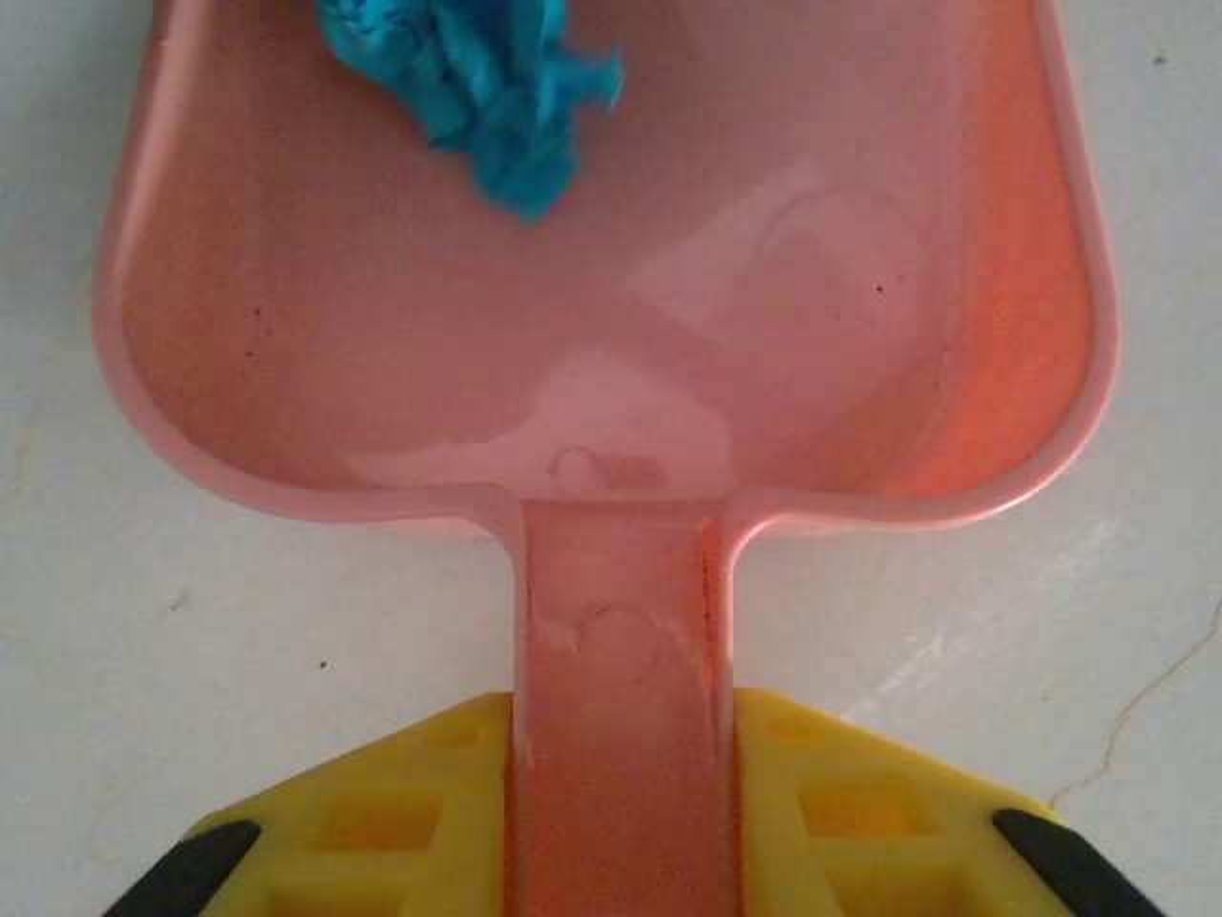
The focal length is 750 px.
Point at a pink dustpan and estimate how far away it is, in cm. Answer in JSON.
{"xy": [611, 344], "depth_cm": 13.9}
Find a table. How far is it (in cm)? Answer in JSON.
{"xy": [115, 652], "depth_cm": 13.0}
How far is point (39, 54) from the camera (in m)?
0.136
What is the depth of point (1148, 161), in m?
0.138
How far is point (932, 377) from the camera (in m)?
0.137
